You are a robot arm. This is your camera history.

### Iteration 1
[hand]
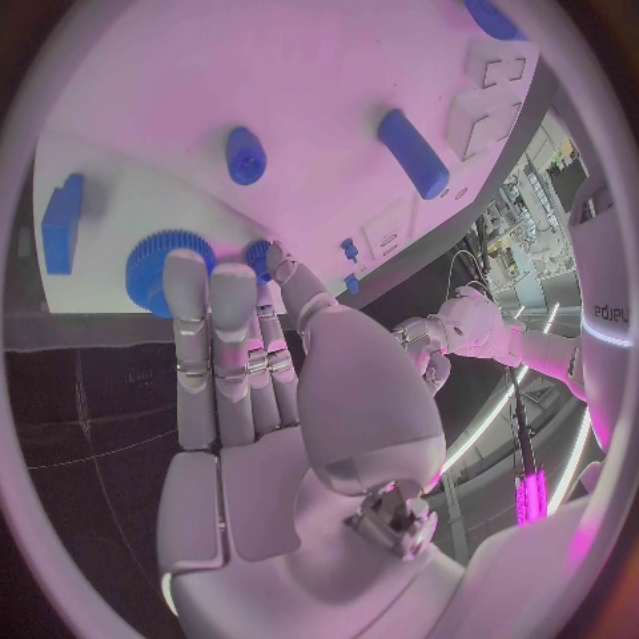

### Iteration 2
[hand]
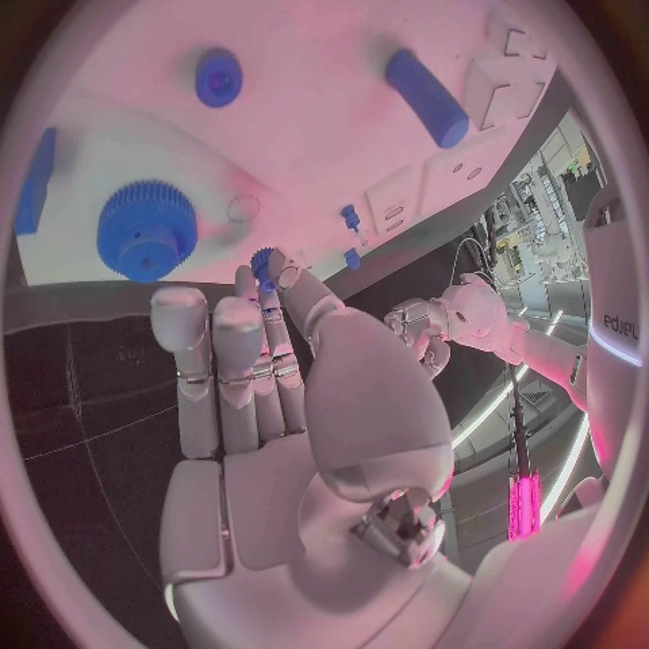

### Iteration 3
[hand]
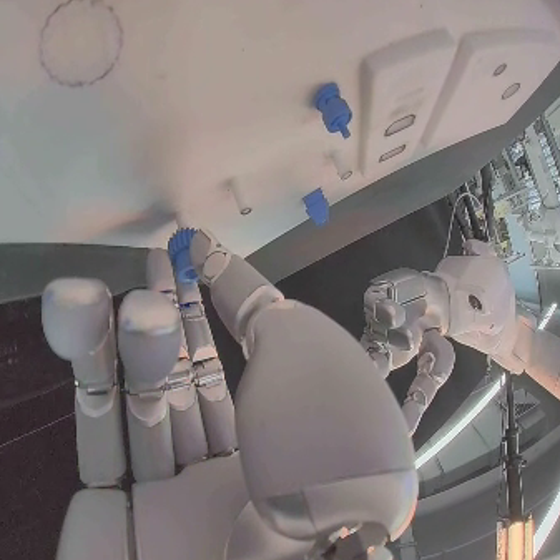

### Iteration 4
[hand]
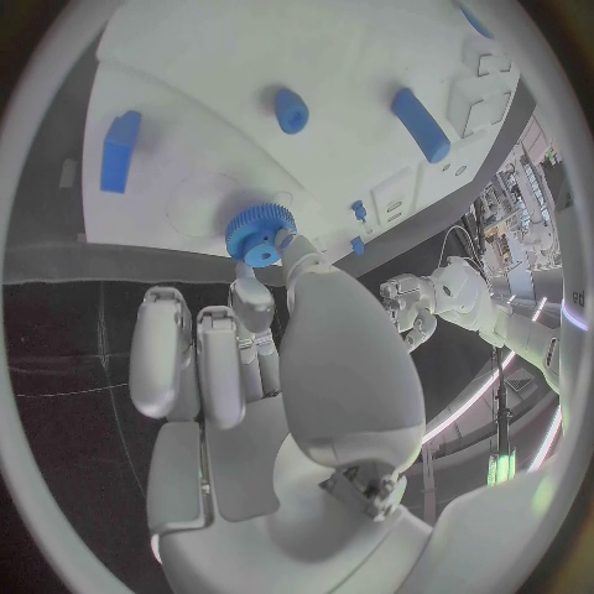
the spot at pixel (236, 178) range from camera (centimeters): 10.1
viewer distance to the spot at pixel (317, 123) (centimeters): 7.2
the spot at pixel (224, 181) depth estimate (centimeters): 9.9
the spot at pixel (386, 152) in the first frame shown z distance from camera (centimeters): 8.1
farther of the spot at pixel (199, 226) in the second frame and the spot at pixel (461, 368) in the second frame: spot at pixel (461, 368) in the second frame
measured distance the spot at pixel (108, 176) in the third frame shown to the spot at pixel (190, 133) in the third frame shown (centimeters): 3.9
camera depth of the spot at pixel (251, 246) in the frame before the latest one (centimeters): 28.4
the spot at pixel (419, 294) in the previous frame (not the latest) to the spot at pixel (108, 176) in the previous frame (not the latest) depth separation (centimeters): 13.3
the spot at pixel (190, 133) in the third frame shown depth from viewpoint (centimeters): 8.7
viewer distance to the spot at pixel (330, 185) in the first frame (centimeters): 9.3
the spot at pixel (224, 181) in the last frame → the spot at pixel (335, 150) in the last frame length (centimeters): 7.8
